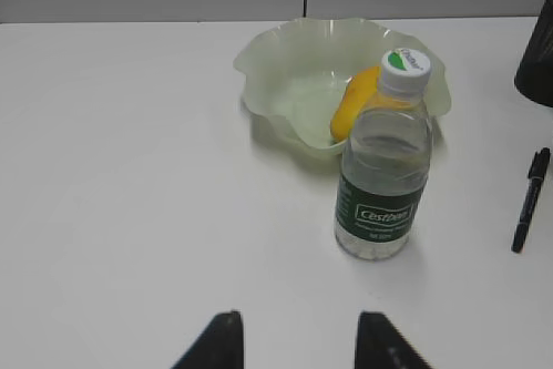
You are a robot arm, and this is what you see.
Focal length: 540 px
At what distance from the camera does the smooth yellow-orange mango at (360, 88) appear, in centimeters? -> That's 52.5 cm.
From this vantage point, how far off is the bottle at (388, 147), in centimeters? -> Roughly 36.2 cm.
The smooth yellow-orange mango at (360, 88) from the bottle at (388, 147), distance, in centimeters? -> approx 18.0 cm
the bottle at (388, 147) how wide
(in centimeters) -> Best guess: 5.8 cm.
